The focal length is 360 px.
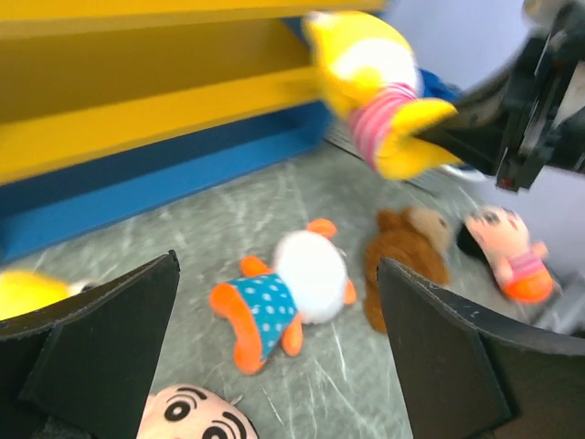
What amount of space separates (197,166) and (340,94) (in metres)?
0.30

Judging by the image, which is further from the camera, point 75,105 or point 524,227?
point 524,227

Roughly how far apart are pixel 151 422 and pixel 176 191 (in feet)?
1.00

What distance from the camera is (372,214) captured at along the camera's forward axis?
0.62m

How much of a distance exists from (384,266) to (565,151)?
152 mm

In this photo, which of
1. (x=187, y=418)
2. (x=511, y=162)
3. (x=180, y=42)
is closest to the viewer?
(x=511, y=162)

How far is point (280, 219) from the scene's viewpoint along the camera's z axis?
557 mm

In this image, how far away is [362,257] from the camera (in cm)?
56.5

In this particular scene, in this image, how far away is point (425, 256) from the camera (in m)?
0.49

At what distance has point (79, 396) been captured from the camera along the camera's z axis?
3.21 inches

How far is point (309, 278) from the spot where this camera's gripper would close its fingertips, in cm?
28.3

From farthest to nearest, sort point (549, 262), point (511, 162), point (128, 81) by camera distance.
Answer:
point (549, 262) → point (128, 81) → point (511, 162)

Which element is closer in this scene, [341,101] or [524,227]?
[341,101]

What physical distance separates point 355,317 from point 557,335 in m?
0.45

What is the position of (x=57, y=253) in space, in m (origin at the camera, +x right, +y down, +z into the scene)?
(-0.281, 0.038, 0.425)

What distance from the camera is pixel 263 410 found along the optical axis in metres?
0.40

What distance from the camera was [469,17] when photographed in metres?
0.70

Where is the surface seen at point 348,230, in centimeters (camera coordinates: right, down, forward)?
(9.4, 1.3, 58.8)

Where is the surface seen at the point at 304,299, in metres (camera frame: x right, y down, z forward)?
(0.016, 0.092, 0.423)

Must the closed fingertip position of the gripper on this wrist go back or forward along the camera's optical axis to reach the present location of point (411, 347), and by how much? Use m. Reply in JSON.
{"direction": "back", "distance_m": 0.044}

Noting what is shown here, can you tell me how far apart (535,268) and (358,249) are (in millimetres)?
287

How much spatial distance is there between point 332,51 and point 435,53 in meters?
0.58

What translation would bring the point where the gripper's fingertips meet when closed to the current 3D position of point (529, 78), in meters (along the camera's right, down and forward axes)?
(0.141, -0.099, 0.051)

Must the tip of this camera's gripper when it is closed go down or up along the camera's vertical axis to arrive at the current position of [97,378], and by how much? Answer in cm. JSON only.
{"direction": "down", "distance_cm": 2.2}

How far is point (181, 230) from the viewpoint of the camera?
493 millimetres

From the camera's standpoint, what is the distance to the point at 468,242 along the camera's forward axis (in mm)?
630

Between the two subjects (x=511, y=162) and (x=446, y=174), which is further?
(x=446, y=174)
